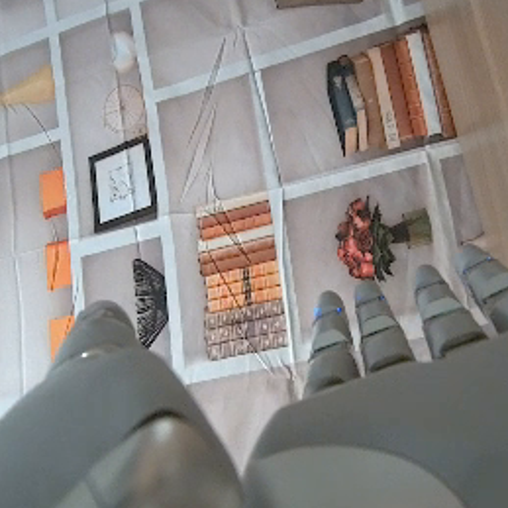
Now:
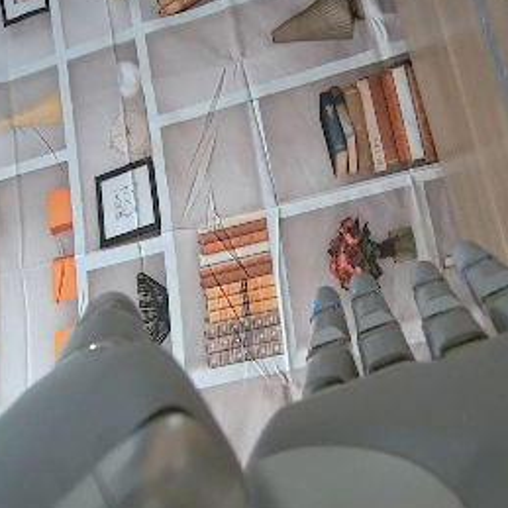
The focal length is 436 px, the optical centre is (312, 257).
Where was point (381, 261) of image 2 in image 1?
[394, 247]
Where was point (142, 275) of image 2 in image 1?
[138, 261]
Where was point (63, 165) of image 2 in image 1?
[56, 145]
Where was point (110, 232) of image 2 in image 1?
[105, 216]
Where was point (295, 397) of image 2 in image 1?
[297, 393]
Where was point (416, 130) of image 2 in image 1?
[433, 102]
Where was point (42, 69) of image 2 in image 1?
[33, 43]
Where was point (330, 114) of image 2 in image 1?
[338, 86]
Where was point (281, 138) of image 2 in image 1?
[285, 112]
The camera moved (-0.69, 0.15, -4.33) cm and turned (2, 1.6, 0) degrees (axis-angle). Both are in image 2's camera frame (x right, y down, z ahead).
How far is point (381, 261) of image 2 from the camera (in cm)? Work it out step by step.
Match in image 1: (394, 247)
Lens distortion: small
Without the rotation = (394, 247) rotated by (-2, -1.6, 0) degrees = (381, 262)
Disparity in y = 262 − 261 = 1 px, too small to triangulate
Estimated depth ≈ 57.4 cm
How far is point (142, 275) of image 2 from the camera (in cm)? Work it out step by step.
Match in image 1: (138, 261)
Lens distortion: small
Without the rotation = (138, 261) rotated by (-2, -1.6, 0) degrees = (124, 276)
Disparity in x = 124 − 142 = -18 px
Pixels from centre = 124 − 312 = -188 px
Depth = (focal length × move right − pixels from centre × move ahead) ÷ disparity = (436 × (-0.69) − (-188) × (-4.33)) ÷ (-18) = (-300.84 − 814.04) ÷ (-18) = -1114.88 ÷ (-18) = 61.9 cm
